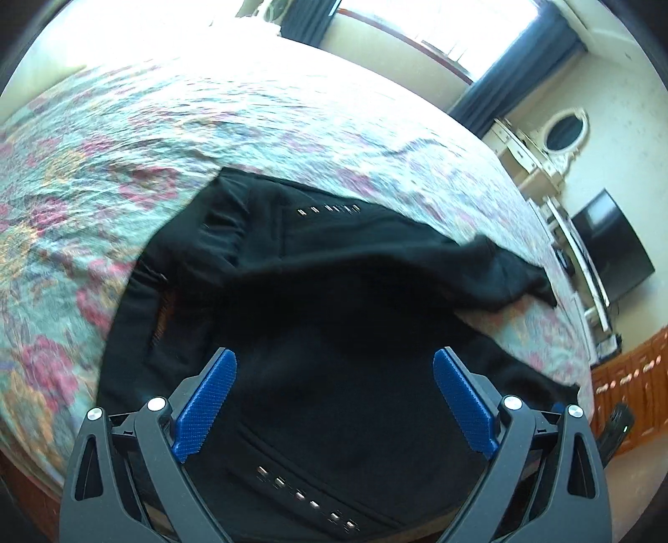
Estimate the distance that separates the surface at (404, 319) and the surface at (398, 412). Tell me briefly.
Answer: About 3.9 inches.
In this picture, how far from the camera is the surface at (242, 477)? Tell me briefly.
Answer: About 5.2 inches from the camera.
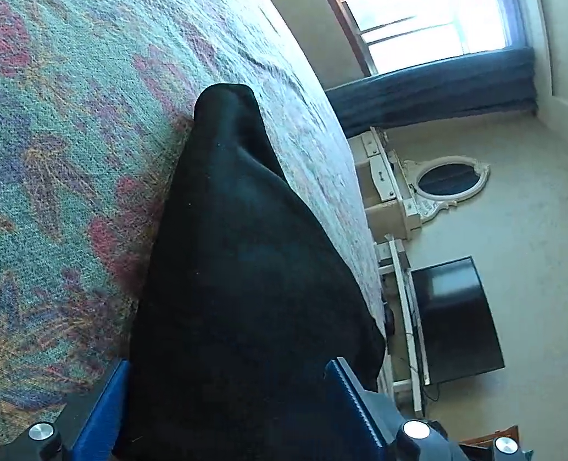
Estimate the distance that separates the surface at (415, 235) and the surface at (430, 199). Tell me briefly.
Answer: About 16.3 inches.
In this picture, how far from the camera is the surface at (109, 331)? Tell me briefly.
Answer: About 4.4 inches from the camera.
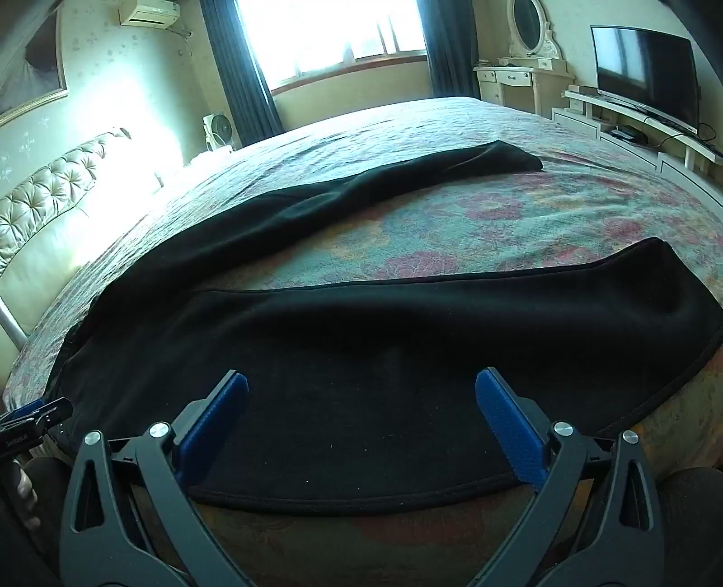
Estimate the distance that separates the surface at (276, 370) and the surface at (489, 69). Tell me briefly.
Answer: About 122.4 inches.
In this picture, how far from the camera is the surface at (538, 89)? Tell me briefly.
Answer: About 54.2 inches from the camera.
